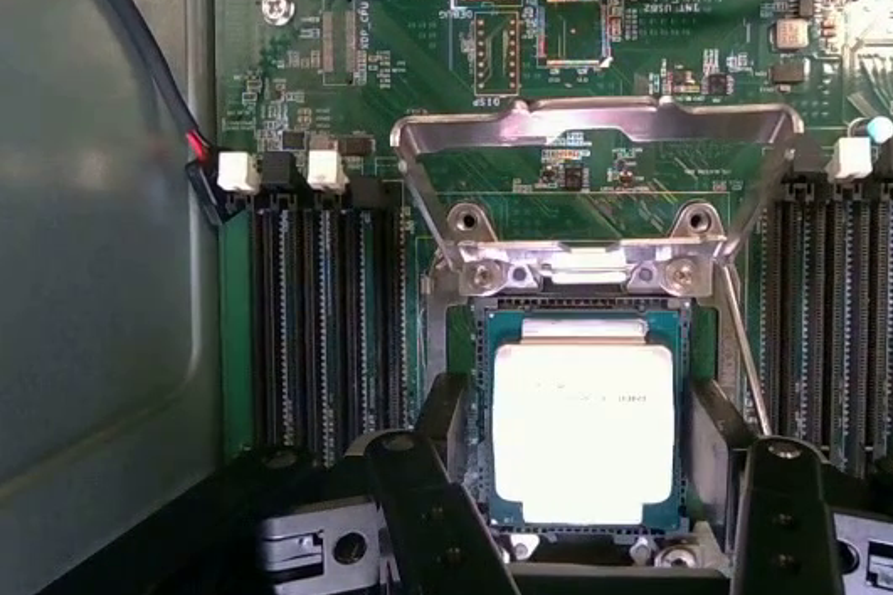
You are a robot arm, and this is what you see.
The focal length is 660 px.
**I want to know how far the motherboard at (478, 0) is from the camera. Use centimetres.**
Around 16.1 centimetres.

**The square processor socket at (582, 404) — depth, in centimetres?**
Around 13.6 centimetres.

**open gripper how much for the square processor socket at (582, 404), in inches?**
Around 1.5 inches.

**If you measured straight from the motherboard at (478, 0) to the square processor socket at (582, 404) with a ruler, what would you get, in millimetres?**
Around 97 millimetres.

